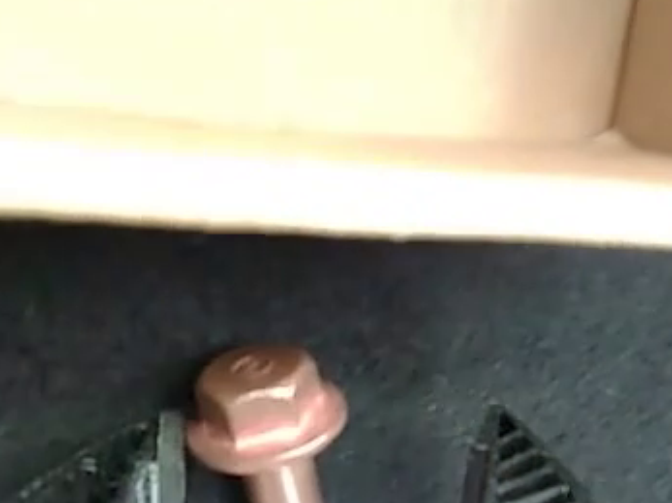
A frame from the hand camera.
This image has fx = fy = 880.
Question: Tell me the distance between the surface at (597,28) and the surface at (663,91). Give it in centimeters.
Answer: 1.4 centimeters

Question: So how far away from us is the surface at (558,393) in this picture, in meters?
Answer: 0.149 meters

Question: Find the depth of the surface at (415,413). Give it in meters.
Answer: 0.141 meters

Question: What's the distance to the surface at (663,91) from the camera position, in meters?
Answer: 0.130 meters

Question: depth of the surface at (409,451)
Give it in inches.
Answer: 5.6 inches

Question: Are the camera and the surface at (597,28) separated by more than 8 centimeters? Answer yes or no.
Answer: yes

